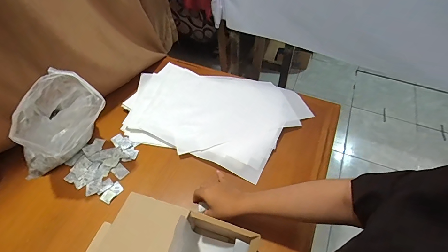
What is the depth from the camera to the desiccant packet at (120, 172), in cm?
67.5
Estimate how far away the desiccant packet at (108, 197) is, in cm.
63.2
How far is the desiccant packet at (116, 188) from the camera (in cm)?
64.4
